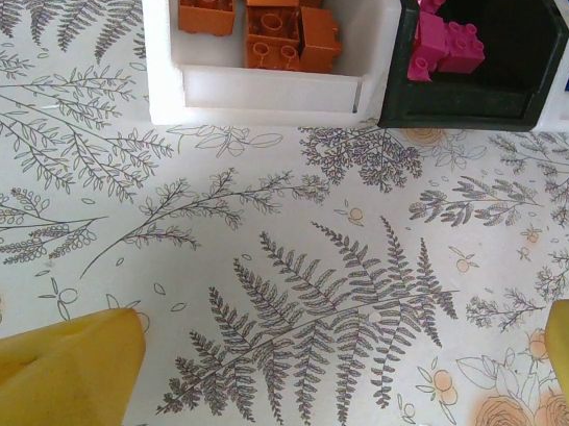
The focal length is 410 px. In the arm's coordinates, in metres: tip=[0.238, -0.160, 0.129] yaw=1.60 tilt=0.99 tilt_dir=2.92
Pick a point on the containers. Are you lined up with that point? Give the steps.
Containers: at (271, 94)
Where the gripper would land, going straight down: (258, 360)
Gap right in the image ~ -0.011 m (measured parallel to the ground, though from here the point appears right of the landing spot)
Gap up in the image ~ 0.119 m
Image right, in the arm's axes = (cos(yaw), sin(yaw)) = (cos(1.60), sin(1.60)) = (-0.029, 1.000)
Image up, in the arm's axes = (-sin(yaw), cos(yaw)) = (-1.000, -0.029)
Move = gap right * image right + gap up * image up = -0.011 * (-0.029, 1.000) + 0.119 * (-1.000, -0.029) = (-0.119, -0.014) m
Target = tip + move = (0.238, -0.160) + (-0.119, -0.014) = (0.119, -0.174) m
Distance to move = sqrt((-0.119)**2 + (-0.014)**2) = 0.120 m
Lined up (within 0.02 m)? 0.120 >= 0.02, so no
